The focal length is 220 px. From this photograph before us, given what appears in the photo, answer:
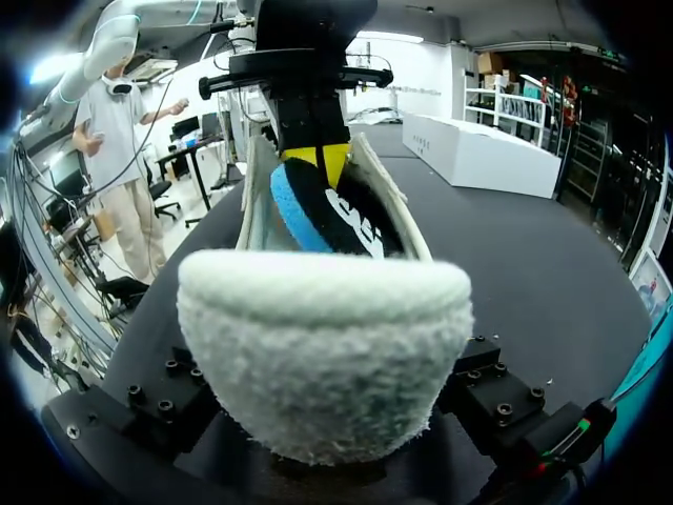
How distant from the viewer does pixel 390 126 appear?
101.5 cm

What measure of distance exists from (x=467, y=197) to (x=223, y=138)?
2182 millimetres

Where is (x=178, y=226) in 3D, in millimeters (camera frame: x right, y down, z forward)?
(-1677, -226, 1886)

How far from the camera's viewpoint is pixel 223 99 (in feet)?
4.65

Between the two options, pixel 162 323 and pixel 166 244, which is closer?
pixel 162 323

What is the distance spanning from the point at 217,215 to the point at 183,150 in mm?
1632

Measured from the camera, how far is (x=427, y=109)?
3570 millimetres

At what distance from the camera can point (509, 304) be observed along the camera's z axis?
14.0 cm

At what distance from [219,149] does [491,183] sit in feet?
7.85

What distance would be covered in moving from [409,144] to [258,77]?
542mm

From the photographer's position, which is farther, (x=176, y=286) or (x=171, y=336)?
(x=176, y=286)

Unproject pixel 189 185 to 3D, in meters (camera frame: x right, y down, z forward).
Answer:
(-2.409, -1.014, 2.922)

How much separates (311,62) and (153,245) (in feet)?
4.80

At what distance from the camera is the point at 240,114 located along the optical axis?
5.160ft

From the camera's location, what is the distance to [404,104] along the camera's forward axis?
11.560 feet

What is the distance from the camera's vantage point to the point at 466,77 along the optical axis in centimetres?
303.5

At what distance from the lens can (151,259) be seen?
104.7 cm

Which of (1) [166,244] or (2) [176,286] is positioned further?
(1) [166,244]

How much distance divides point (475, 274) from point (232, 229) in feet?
0.89

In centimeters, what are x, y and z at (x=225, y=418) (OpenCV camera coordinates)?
(-6.5, 9.8, 8.8)

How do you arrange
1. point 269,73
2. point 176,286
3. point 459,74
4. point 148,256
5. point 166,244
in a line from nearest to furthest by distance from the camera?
1. point 269,73
2. point 176,286
3. point 148,256
4. point 166,244
5. point 459,74

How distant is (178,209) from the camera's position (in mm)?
2215

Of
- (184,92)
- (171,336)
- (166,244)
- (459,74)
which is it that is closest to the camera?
(171,336)
